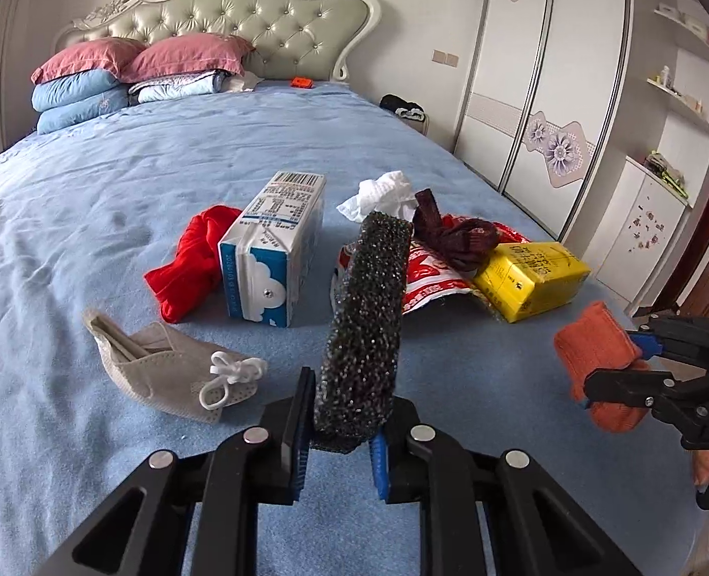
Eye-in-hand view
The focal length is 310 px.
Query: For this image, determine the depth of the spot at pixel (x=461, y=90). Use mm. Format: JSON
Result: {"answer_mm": 1832}
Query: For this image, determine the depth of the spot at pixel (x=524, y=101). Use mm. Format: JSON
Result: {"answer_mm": 1361}
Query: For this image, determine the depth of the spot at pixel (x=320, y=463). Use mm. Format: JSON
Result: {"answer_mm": 117}
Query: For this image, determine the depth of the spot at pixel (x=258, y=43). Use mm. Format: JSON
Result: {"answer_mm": 1308}
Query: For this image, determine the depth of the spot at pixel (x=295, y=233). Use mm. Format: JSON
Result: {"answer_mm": 154}
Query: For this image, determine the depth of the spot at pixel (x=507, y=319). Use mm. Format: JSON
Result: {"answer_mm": 206}
